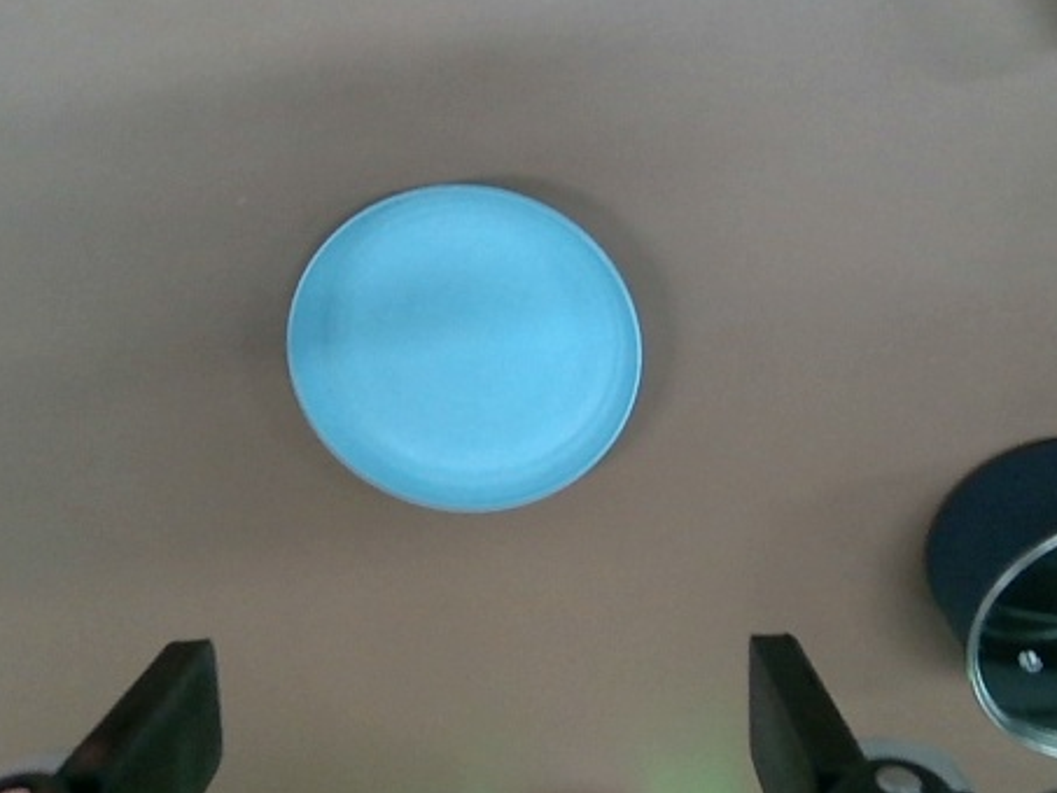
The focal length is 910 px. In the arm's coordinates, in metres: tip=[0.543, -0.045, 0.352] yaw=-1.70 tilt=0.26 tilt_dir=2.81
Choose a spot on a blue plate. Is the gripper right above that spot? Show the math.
Blue plate: pixel (465, 346)
Going straight down, the gripper lands at: (554, 191)
Offset right in the image ≈ -0.053 m
Offset up in the image ≈ -0.092 m
Image right, in the arm's axes = (cos(yaw), sin(yaw)) = (cos(-1.70), sin(-1.70)) = (-0.129, -0.992)
Image up, in the arm's axes = (-sin(yaw), cos(yaw)) = (0.992, -0.129)
Move = offset right × image right + offset up × image up = -0.053 × (-0.129, -0.992) + (-0.092) × (0.992, -0.129) = (-0.084, 0.064) m
Goal = tip + move = (0.543, -0.045) + (-0.084, 0.064) = (0.459, 0.019) m
Length of the move = √((-0.084)² + 0.064²) = 0.106 m
Lined up (within 0.02 m)? 0.106 ≥ 0.02, so no
